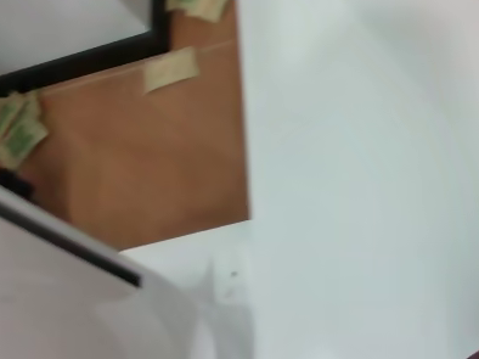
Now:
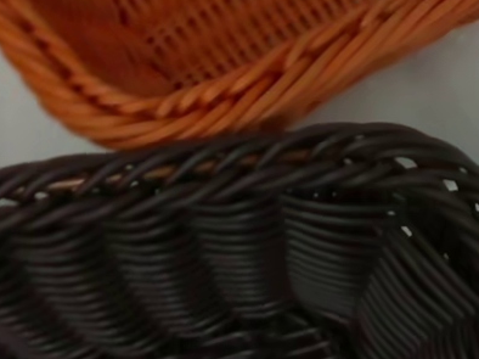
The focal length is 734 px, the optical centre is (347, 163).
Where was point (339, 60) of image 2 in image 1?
out of view
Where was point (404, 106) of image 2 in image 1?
out of view
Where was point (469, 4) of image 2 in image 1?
out of view
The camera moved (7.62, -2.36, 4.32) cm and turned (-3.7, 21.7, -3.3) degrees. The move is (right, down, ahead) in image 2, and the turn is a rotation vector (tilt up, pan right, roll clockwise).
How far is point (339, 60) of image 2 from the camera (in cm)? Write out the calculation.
Match in image 1: out of view, so can't triangulate
Estimated depth ≈ 19.3 cm
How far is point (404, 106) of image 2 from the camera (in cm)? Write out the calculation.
Match in image 1: out of view, so can't triangulate
Estimated depth ≈ 28.8 cm
